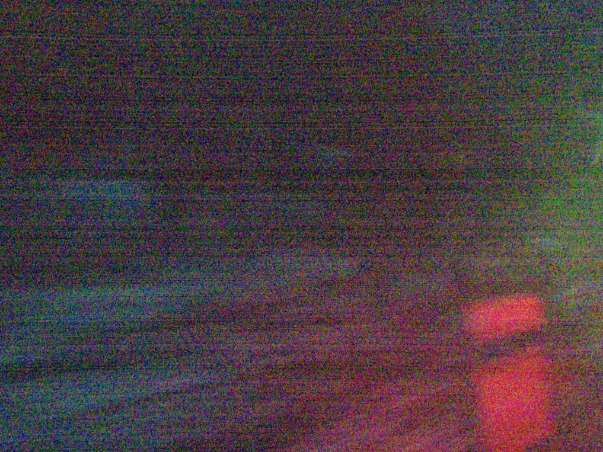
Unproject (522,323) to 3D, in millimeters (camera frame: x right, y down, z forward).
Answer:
(2241, 967, 6273)

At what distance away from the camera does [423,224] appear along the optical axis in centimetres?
788

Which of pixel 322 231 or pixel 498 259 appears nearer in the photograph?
pixel 322 231

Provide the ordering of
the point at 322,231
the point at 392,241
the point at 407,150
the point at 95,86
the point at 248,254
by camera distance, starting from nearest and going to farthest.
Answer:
the point at 95,86 < the point at 248,254 < the point at 322,231 < the point at 392,241 < the point at 407,150

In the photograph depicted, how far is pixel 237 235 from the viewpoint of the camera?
6.50 meters

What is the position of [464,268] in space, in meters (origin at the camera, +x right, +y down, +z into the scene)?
(1.71, 0.43, 6.42)

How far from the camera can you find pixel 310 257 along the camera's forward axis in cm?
558

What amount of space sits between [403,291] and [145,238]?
246 cm

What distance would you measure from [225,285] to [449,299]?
8.21 feet

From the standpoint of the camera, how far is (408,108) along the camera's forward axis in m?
7.77

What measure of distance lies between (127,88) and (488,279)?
13.6 feet

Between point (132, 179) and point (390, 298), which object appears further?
point (132, 179)

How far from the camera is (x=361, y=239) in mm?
7058

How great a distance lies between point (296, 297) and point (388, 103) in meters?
4.48

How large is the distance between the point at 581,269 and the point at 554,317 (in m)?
1.84

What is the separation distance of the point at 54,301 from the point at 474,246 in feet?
18.3

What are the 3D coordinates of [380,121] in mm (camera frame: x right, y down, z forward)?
(1026, -1322, 7870)

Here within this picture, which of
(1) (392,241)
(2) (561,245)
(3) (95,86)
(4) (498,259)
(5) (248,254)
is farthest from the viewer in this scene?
(2) (561,245)

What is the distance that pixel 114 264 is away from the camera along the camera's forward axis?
14.3 feet

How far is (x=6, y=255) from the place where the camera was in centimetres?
410

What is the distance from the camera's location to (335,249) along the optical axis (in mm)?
5781

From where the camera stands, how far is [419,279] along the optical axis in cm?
582

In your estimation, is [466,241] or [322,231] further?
[466,241]
